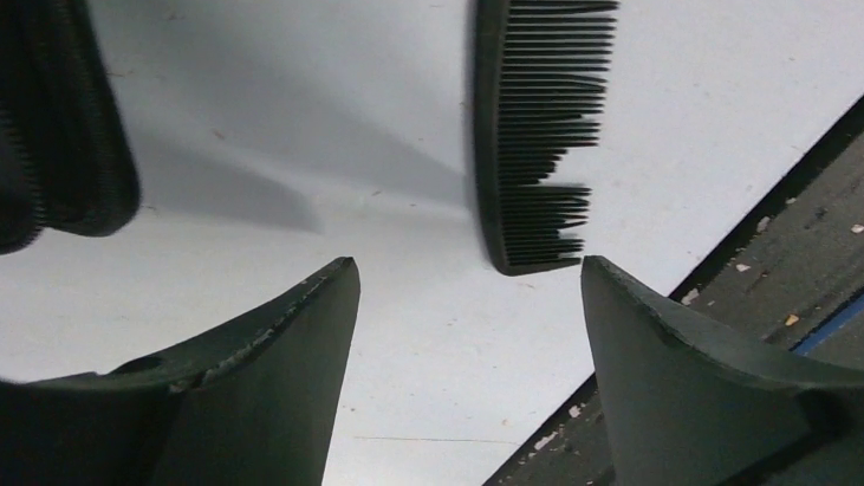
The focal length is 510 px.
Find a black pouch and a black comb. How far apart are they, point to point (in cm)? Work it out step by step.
Black pouch: pixel (51, 160), depth ≈ 9.6 cm
Black comb: pixel (549, 0), depth ≈ 12.6 cm
Offset across the image ≈ 10.8 cm
Depth offset = 12.6 − 9.6 = 3.0 cm
Total distance = √(offset across the image² + depth offset²) = √(10.8² + 3.0²) = 11.2 cm
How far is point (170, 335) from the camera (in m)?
0.187
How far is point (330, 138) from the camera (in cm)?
14.5
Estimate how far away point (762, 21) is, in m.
0.132
